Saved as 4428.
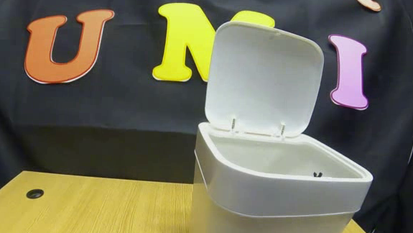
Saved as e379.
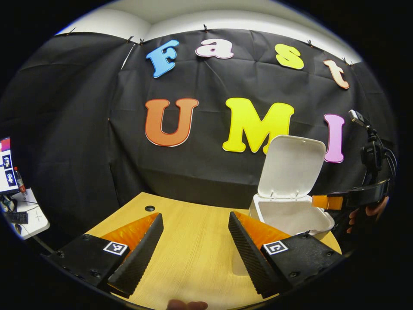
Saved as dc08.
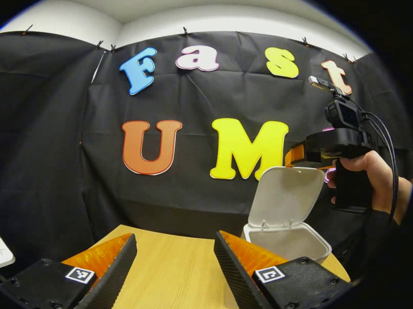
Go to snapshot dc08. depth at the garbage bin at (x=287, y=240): 14.2 inches.
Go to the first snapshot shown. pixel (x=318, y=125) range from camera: 26.5 inches.
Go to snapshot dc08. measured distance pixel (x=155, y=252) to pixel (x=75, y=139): 28.4 inches.
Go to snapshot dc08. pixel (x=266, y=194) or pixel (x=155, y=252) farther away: Pixel (x=155, y=252).
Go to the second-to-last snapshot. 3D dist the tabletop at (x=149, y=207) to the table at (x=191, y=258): 13.7 inches.
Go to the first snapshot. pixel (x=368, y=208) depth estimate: 28.6 inches.
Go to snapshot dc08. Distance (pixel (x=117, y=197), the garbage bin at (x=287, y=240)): 29.7 inches.
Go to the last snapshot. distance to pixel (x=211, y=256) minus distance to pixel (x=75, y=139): -4.2 inches.
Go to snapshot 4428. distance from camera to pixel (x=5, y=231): 11.0 inches.
